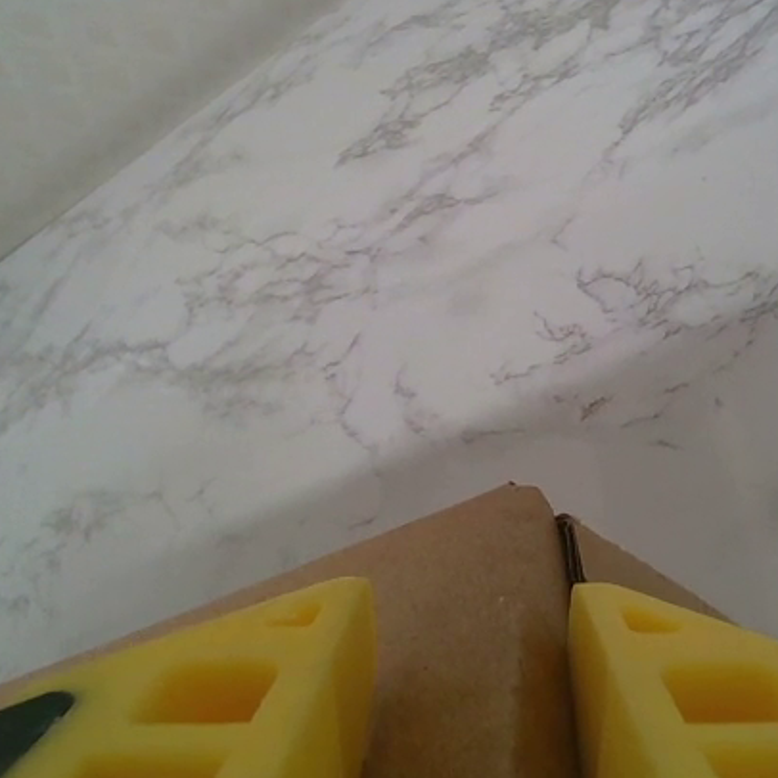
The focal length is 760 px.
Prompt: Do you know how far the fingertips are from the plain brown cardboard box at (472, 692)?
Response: Looks like 9 mm.

